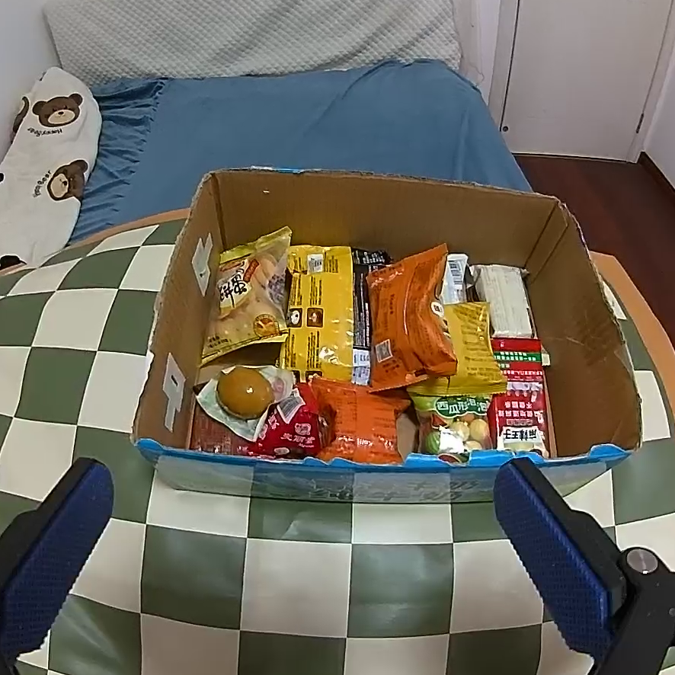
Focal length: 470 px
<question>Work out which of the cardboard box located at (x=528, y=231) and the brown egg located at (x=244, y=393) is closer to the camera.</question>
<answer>It's the brown egg.</answer>
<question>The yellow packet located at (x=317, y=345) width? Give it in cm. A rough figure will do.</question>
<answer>The yellow packet located at (x=317, y=345): about 5 centimetres.</answer>
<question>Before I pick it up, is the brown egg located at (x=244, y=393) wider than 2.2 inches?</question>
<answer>no</answer>
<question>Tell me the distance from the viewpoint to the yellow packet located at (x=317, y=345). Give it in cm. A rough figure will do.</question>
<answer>The camera is 37 centimetres from the yellow packet located at (x=317, y=345).</answer>
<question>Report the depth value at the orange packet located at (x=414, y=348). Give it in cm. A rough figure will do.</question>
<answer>33 centimetres from the camera.</answer>
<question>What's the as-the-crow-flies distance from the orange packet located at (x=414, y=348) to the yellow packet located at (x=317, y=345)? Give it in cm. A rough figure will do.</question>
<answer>Close to 8 centimetres.</answer>
